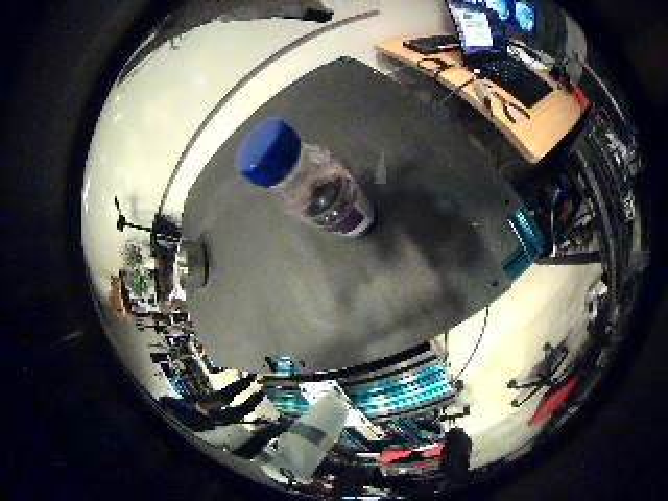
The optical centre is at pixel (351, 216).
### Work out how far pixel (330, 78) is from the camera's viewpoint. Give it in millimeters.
That's 445 mm.

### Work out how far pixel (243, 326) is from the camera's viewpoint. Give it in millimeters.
That's 274 mm.

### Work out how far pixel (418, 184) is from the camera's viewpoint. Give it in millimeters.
That's 254 mm.

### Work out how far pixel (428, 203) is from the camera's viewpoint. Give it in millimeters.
That's 242 mm.

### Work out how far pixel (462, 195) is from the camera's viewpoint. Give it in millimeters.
That's 230 mm.

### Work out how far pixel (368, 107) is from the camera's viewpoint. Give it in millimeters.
That's 340 mm.

